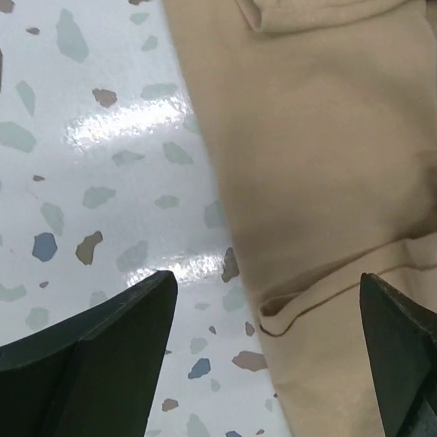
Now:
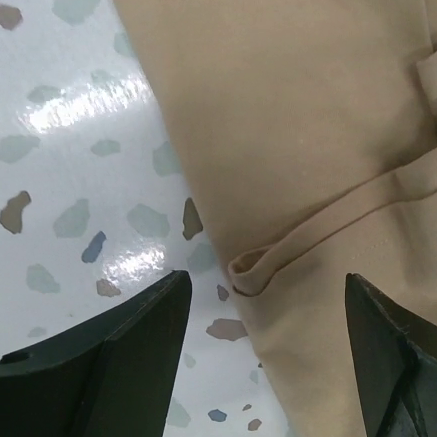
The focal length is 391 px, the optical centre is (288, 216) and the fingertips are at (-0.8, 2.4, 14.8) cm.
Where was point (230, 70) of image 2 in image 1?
[274, 148]
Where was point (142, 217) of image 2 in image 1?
[189, 260]
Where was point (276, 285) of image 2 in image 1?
[297, 328]
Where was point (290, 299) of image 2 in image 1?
[309, 341]
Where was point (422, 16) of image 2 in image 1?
[435, 119]
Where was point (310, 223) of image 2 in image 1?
[330, 278]
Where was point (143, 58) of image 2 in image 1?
[206, 135]
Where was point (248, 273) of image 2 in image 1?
[274, 317]
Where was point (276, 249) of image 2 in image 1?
[300, 298]
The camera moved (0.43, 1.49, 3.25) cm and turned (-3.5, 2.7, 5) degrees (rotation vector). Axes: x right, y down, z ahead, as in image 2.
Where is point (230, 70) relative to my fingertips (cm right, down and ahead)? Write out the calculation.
In image 1: (274, 148)
Lens distortion: small
With the camera's turn undone = (274, 148) rotated by (3.5, -2.7, -5) degrees = (248, 125)
Disparity in y = 125 − 70 = 55 px
Pixels from centre = 125 − 216 = -91 px
Depth = (focal length × move down − pixels from centre × move ahead) / disparity = (391 × 1.49 − (-91) × 3.25) / 55 = (582.59 − (-295.75)) / 55 = 878.34 / 55 = 16.0 cm
Right of the camera = (x − centre x) × depth / focal length = (230 − 288) × 16.0 / 391 = -2.4 cm
Down from the camera = (y − centre y) × depth / focal length = (70 − 216) × 16.0 / 391 = -6.0 cm
Offset = (right, down, depth) − fingertips = (-2.4, -6.0, 16.0) − (-0.8, 2.4, 14.8) = (-1.6, -8.4, 1.2) cm
Would closing now pinch that exact spot? no
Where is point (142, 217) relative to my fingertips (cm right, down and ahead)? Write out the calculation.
In image 1: (189, 260)
Lens distortion: small
With the camera's turn undone = (189, 260) rotated by (3.5, -2.7, -5) degrees = (173, 246)
Disparity in x = 173 − 142 = 31 px
Pixels from centre = 173 − 288 = -115 px
Depth = (focal length × move right − pixels from centre × move ahead) / disparity = (391 × 0.43 − (-115) × 3.25) / 31 = (168.13 − (-373.75)) / 31 = 541.88 / 31 = 17.5 cm
Right of the camera = (x − centre x) × depth / focal length = (142 − 288) × 17.5 / 391 = -6.5 cm
Down from the camera = (y − centre y) × depth / focal length = (217 − 216) × 17.5 / 391 = 0.0 cm
Offset = (right, down, depth) − fingertips = (-6.5, 0.0, 17.5) − (-0.8, 2.4, 14.8) = (-5.7, -2.4, 2.7) cm
Would closing now pinch that exact spot? no
